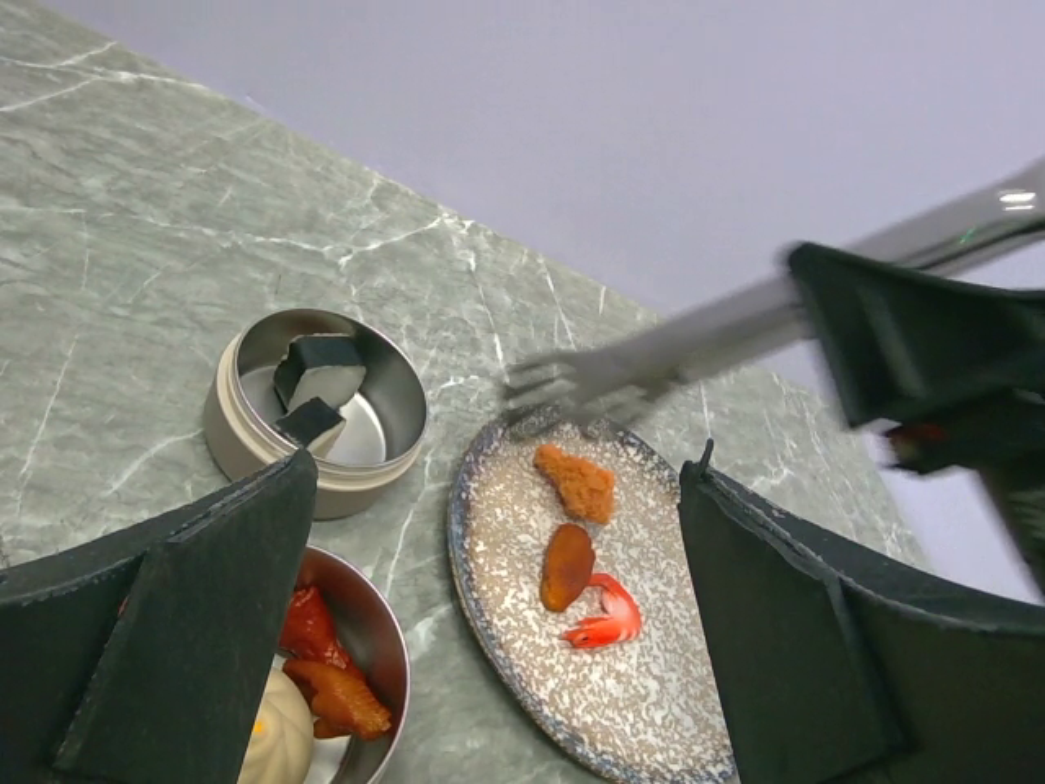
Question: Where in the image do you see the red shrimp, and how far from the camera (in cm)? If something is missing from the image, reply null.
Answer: (613, 611), 41.1 centimeters

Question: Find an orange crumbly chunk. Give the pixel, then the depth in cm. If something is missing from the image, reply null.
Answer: (575, 482), 45.0 centimeters

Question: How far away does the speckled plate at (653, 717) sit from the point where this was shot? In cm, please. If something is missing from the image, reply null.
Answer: About 38.8 centimeters from the camera.

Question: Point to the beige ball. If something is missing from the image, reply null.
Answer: (280, 734)

